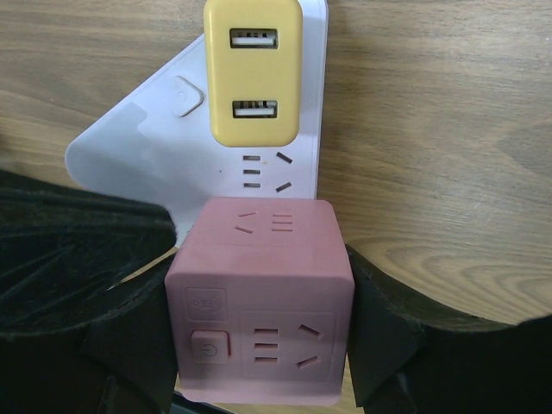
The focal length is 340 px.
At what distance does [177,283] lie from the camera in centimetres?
10.4

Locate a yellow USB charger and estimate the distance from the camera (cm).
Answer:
(252, 73), 9.0 cm

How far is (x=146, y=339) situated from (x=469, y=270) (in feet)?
0.521

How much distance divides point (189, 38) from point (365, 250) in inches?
5.67

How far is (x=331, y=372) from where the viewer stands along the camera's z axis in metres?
0.115

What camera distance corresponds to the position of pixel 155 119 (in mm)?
145

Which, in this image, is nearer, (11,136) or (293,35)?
(293,35)

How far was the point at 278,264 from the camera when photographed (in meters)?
0.106

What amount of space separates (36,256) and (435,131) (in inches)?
6.39

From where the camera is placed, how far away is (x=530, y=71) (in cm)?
13.5

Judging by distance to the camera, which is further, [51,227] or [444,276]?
[444,276]

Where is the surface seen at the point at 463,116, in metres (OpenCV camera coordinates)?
(0.082, -0.041, 0.148)

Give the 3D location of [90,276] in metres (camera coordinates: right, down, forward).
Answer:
(-0.068, 0.024, 0.122)

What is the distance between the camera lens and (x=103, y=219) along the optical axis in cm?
11.5

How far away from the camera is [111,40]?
18.2 centimetres

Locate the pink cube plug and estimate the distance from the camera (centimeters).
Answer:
[259,276], 10.2 centimeters

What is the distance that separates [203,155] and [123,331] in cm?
8.7

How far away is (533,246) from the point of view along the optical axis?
161 millimetres

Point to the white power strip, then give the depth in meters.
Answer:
[129, 147], 0.152 meters

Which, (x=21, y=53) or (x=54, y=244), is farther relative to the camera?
(x=21, y=53)
